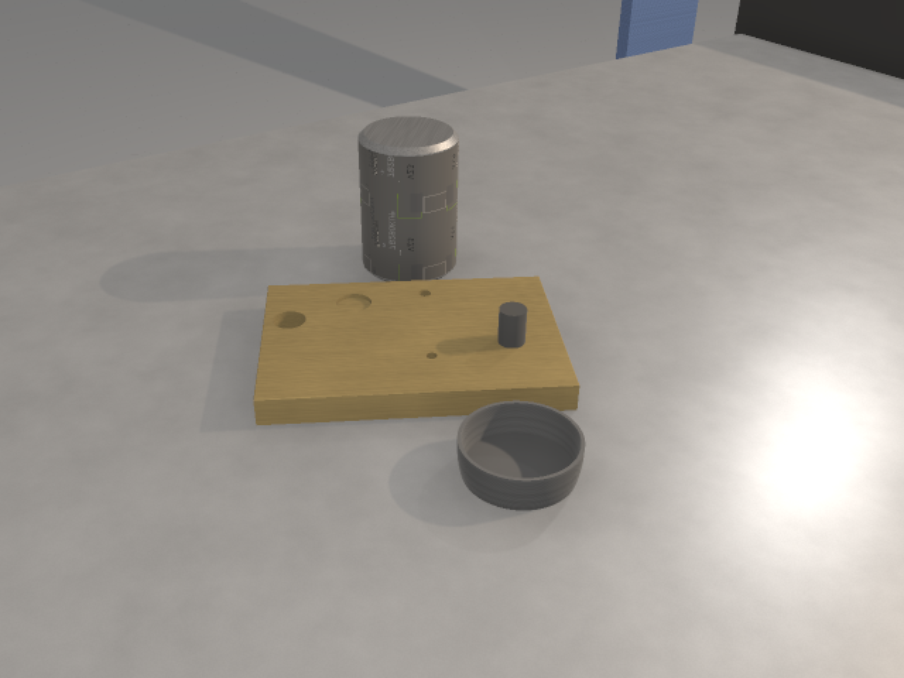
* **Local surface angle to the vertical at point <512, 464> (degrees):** 90
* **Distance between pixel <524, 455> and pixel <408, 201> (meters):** 0.23
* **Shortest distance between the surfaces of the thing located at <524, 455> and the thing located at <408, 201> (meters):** 0.19
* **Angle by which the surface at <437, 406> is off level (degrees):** 90
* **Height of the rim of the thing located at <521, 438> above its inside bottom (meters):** 0.02
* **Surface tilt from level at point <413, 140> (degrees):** 1
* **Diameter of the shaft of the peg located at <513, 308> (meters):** 0.02
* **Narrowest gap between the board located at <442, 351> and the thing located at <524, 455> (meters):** 0.02
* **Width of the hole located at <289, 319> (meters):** 0.02
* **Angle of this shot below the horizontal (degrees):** 32
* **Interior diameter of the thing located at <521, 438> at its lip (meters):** 0.07
